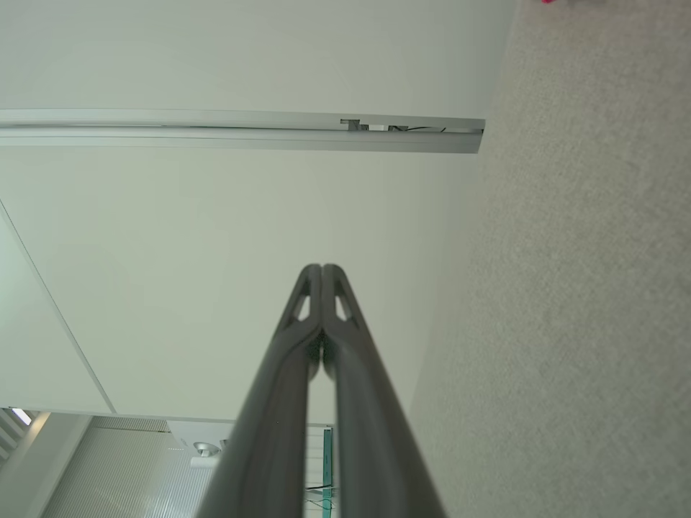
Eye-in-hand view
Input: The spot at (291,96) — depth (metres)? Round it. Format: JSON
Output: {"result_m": 0.63}
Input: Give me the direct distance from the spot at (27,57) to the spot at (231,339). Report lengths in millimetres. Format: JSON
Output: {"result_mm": 759}
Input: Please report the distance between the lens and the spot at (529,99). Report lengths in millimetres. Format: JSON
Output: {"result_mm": 274}
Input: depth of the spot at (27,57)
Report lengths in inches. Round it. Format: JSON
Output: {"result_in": 23}
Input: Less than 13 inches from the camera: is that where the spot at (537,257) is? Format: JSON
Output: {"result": true}
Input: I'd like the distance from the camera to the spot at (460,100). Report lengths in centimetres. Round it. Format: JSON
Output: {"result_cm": 64}
